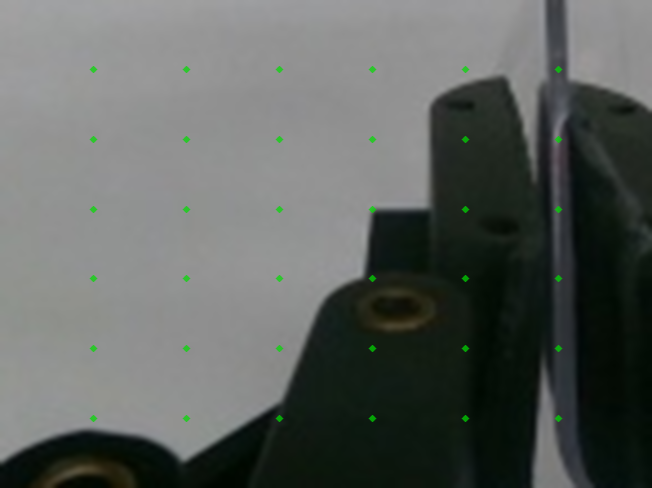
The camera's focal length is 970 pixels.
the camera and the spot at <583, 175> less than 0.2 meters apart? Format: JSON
{"result": true}
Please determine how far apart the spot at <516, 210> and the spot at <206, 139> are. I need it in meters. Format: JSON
{"result_m": 0.123}
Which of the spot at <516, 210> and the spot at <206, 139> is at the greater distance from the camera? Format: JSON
{"result": "spot at <206, 139>"}
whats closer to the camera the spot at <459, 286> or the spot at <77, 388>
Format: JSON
{"result": "spot at <459, 286>"}
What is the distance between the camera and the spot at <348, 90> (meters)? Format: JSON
{"result_m": 0.207}
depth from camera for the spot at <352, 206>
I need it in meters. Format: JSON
{"result_m": 0.201}
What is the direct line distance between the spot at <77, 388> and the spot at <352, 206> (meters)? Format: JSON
{"result_m": 0.063}
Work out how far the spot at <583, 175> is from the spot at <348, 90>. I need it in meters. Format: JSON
{"result_m": 0.115}
